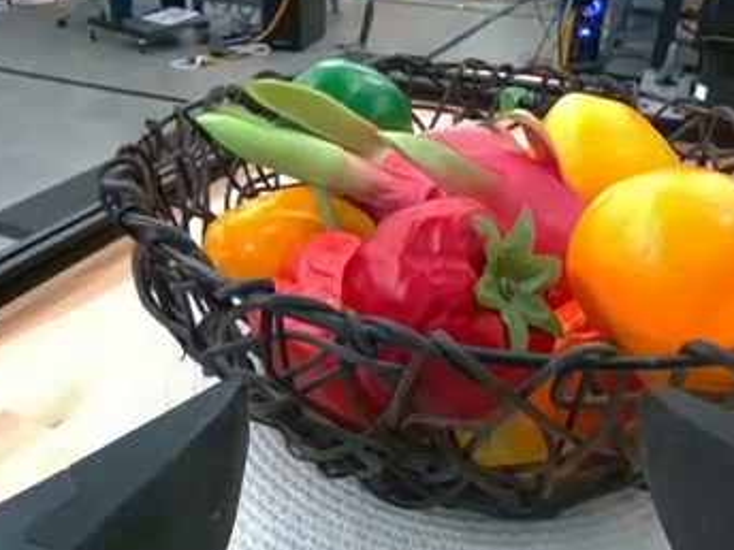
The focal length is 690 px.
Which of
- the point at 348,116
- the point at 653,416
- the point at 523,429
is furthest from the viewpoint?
the point at 348,116

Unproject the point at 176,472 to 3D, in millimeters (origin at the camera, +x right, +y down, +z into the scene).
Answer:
(-21, 22, 77)

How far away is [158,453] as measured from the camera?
0.079 meters

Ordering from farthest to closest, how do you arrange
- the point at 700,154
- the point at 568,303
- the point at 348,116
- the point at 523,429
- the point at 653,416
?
the point at 700,154 → the point at 348,116 → the point at 568,303 → the point at 523,429 → the point at 653,416

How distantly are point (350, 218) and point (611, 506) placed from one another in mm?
138

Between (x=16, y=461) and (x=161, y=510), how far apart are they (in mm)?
211

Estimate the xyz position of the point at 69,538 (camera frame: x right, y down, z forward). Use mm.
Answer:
(-26, 23, 60)

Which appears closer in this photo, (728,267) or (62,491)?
(62,491)

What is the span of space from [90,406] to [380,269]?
0.148m

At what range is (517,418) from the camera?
184 millimetres

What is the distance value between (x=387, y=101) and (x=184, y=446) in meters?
0.247

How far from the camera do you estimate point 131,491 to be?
0.069 meters

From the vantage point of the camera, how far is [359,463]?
214 mm

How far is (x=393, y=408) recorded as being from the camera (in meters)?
0.182

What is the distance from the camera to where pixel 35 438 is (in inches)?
10.25

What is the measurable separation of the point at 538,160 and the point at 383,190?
6.4cm

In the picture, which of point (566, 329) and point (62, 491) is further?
point (566, 329)

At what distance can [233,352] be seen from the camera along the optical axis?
0.206 m

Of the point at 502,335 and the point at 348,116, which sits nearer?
the point at 502,335

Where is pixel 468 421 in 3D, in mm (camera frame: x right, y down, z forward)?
(27, 39, 182)

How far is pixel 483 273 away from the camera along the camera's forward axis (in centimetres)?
19.8

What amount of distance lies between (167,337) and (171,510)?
0.805 feet

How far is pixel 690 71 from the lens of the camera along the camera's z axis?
59.0cm
